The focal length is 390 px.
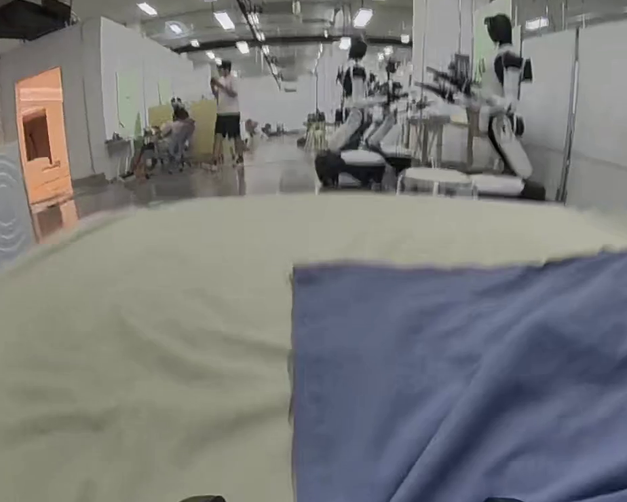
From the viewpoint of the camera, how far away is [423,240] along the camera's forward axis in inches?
25.74

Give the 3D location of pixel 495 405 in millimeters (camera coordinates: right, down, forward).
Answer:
(125, 103, 230)

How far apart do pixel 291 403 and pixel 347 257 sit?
1.060 feet

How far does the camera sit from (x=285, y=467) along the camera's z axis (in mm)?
210

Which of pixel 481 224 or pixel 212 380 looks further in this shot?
pixel 481 224

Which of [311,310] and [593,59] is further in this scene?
[593,59]

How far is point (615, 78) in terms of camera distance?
231.8 cm

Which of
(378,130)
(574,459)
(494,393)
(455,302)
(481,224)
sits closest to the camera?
(574,459)

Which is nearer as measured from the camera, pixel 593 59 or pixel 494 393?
pixel 494 393

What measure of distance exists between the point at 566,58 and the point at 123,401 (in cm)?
420.8

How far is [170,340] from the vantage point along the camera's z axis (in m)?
0.359

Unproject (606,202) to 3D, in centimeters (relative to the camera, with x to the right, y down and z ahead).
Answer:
(239.4, -53.6, 261.2)

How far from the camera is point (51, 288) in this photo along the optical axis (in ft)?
1.751

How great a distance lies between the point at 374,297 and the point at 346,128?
12.490ft

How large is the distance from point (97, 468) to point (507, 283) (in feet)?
1.526

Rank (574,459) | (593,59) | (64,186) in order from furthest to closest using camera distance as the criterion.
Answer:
1. (64,186)
2. (593,59)
3. (574,459)

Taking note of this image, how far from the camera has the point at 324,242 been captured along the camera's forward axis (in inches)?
25.47

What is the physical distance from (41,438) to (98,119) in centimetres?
749.0

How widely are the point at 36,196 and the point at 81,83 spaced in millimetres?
2208

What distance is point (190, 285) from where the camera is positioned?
19.34 inches

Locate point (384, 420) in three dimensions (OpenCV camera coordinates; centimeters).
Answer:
(4.8, 11.5, 24.3)

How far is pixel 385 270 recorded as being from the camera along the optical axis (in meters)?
0.494

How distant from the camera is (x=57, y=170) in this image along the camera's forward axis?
6.415 metres
